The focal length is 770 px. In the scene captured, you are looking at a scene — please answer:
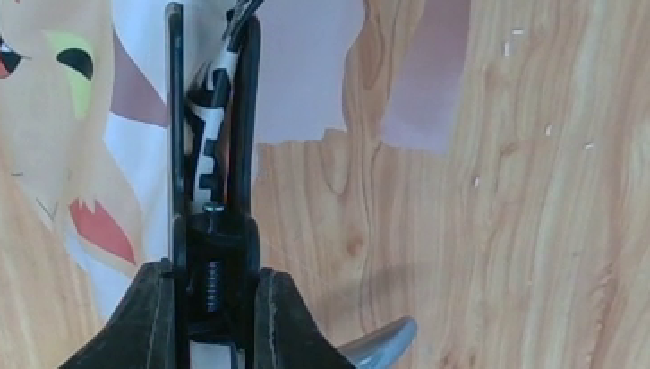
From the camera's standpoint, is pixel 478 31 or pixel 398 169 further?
pixel 398 169

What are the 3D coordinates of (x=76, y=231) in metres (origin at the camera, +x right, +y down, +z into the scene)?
(-0.065, 0.012, 0.194)

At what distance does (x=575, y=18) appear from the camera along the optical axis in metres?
0.347

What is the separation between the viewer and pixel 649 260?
0.426 meters

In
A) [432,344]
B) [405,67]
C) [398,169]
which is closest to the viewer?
[405,67]

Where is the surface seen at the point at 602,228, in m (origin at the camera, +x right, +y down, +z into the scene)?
(0.136, 0.022, 0.407)

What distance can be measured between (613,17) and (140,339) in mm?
305

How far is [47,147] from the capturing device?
0.195 metres

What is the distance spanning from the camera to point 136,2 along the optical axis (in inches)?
6.09

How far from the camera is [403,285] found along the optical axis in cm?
39.3

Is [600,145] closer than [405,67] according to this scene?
No

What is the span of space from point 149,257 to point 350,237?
0.202 meters

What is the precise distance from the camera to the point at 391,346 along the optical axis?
349 mm

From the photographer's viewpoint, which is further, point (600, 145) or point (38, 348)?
point (600, 145)

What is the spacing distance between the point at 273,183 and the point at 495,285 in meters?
0.136

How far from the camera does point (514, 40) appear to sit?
0.344 m

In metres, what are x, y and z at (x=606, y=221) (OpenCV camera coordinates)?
(0.138, 0.018, 0.406)

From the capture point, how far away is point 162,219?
17.0cm

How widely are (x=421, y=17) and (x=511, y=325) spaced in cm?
18.3

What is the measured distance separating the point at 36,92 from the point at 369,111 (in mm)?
180

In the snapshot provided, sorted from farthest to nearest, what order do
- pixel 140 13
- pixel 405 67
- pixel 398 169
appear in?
pixel 398 169 → pixel 405 67 → pixel 140 13

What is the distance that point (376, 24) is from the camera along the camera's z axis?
0.323 metres

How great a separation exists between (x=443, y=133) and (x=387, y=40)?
5.3 centimetres
